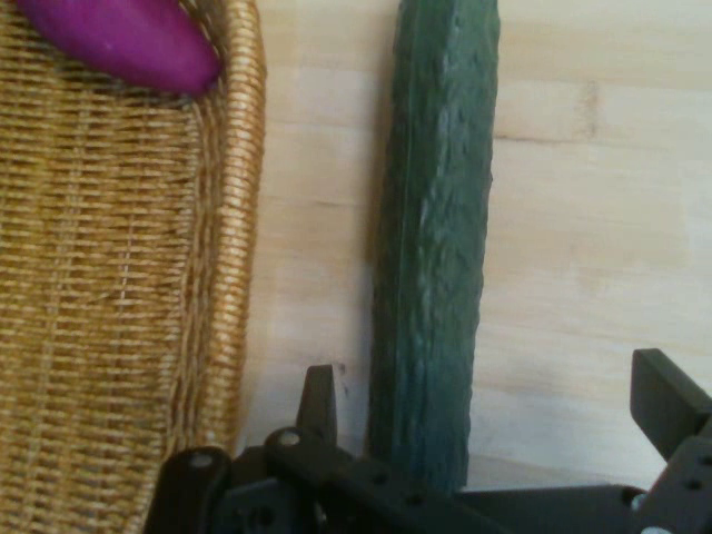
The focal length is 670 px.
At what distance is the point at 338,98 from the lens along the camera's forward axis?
265 mm

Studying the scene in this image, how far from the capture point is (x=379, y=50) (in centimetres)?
26.5

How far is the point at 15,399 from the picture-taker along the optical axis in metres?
0.259

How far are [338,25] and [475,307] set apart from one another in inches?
5.06

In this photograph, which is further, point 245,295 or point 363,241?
point 363,241

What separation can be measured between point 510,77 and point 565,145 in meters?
0.034

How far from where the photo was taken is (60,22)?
0.237 metres

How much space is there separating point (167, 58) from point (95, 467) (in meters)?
0.153

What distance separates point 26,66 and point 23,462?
156 mm

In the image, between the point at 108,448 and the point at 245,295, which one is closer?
the point at 245,295

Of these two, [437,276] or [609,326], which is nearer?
[437,276]

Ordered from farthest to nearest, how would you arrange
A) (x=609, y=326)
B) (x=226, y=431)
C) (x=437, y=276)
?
(x=609, y=326) > (x=437, y=276) > (x=226, y=431)

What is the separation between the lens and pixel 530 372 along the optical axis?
24.4 cm

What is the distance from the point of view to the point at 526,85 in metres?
0.257

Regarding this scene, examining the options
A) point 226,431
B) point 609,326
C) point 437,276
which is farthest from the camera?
point 609,326

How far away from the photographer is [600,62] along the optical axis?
25.4 centimetres

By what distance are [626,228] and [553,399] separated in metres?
0.068

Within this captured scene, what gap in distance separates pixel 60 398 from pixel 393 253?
14.1 cm

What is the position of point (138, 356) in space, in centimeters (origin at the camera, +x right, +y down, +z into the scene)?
(-8.3, 3.4, 25.8)

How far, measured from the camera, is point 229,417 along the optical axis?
7.32 inches

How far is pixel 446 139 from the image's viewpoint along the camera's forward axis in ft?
0.703

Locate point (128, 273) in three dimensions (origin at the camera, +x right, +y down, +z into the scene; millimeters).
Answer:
(-88, 3, 262)

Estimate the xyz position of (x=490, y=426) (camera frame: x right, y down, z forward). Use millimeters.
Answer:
(48, 58, 243)
